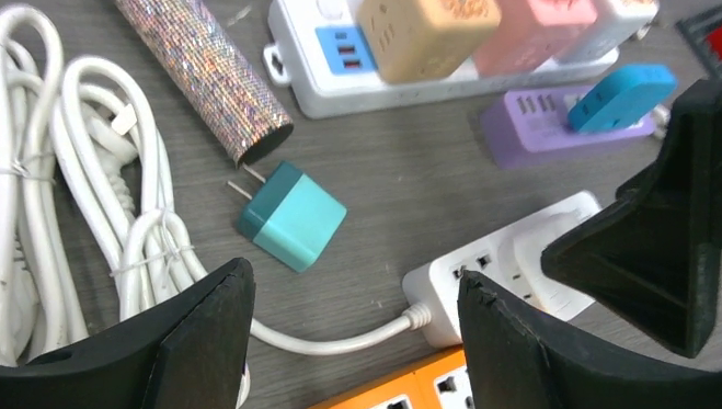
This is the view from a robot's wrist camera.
Prompt: Please report the distance between the lens and point column 21, row 226.
Response: approx. 19.5 centimeters

Prompt: What's the range from the camera to point column 688, row 256?
Response: approx. 17.2 centimeters

Prompt: Next, the distance between point column 515, row 186 and point column 124, row 89.
Response: approx. 26.2 centimeters

Prompt: depth of point column 515, row 186
Response: approx. 35.0 centimeters

